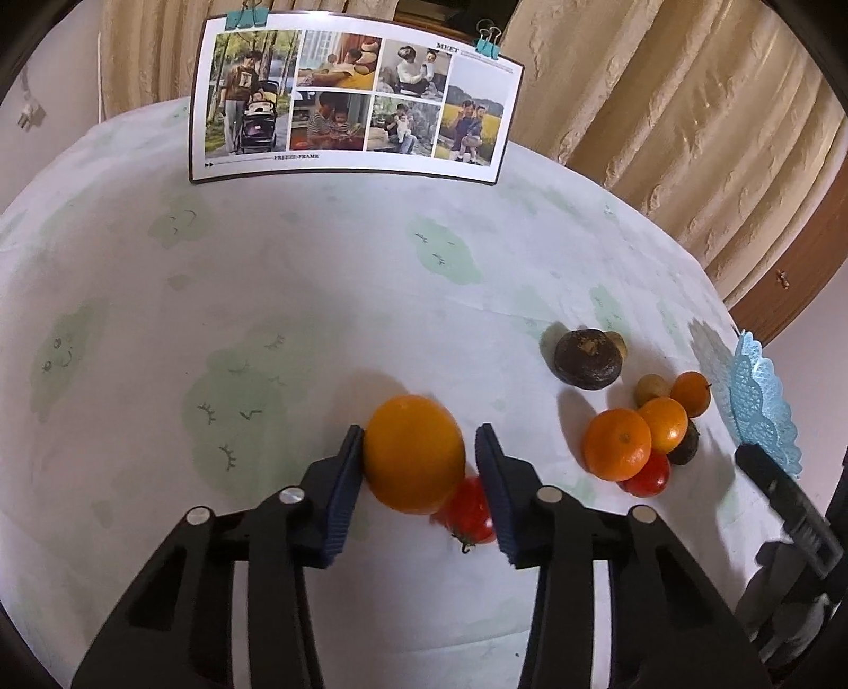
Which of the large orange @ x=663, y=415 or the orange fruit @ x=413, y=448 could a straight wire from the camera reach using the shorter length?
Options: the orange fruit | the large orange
the orange fruit
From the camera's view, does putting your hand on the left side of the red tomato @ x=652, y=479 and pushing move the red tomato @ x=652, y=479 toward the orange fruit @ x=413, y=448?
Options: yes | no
no
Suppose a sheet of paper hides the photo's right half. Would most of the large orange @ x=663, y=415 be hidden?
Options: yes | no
yes
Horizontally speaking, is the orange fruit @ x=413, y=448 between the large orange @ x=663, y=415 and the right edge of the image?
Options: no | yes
no
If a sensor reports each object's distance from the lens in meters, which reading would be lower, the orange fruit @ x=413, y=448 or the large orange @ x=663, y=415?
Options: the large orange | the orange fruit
the orange fruit
